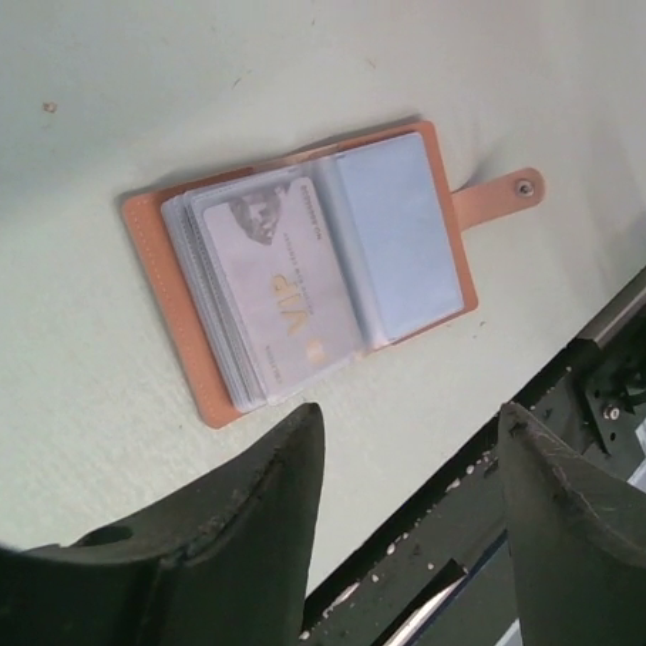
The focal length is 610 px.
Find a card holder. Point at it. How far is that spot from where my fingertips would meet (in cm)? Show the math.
Where the fingertips would meet: pixel (409, 417), depth ≈ 14.9 cm
Card holder: pixel (397, 219), depth ≈ 30.5 cm
Forward = object depth - fingertip depth = 30.5 - 14.9 = 15.6 cm
Right of the fingertips ≈ -0.7 cm
Down from the fingertips ≈ -8.0 cm
Distance = √(forward² + right² + down²) = √(15.6² + (-0.7)² + (-8.0)²) = 17.5 cm
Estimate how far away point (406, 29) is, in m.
0.309
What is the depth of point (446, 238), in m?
0.323
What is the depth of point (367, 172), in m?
0.293
